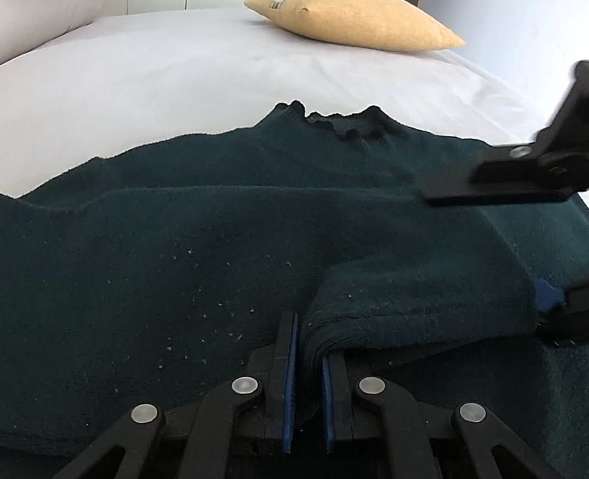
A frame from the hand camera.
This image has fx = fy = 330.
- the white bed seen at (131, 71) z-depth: 0.36 metres
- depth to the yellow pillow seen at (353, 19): 0.50 metres
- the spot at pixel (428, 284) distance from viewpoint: 0.12 metres
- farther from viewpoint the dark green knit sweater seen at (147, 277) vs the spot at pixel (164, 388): The dark green knit sweater seen at (147, 277)
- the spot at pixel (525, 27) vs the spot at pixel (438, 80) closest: The spot at pixel (438, 80)
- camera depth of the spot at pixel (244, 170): 0.20 metres
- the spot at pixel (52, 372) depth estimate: 0.09 metres
